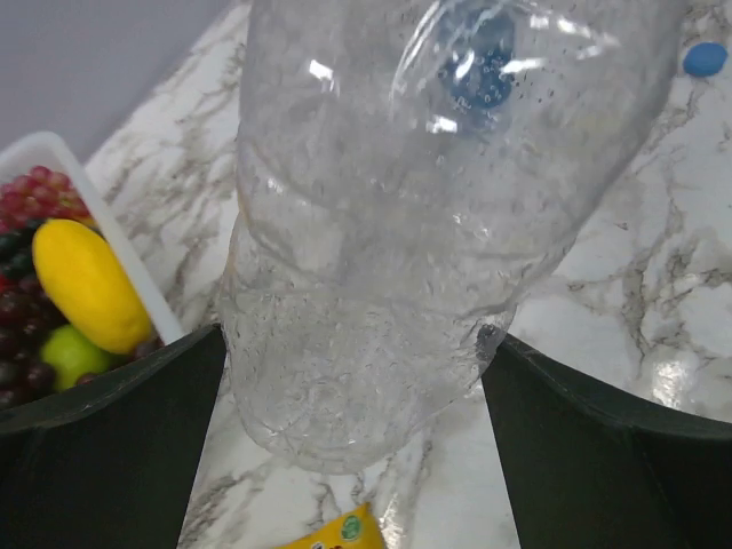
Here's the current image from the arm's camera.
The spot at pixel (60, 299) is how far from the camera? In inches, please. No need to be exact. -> 13 inches
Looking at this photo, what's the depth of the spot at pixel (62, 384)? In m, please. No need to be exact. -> 0.34 metres
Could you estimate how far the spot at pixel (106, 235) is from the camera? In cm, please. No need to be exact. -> 35 centimetres
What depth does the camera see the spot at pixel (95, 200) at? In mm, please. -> 370 millimetres
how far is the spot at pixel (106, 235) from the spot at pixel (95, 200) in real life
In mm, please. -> 43 millimetres
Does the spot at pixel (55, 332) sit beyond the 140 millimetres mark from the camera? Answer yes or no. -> yes
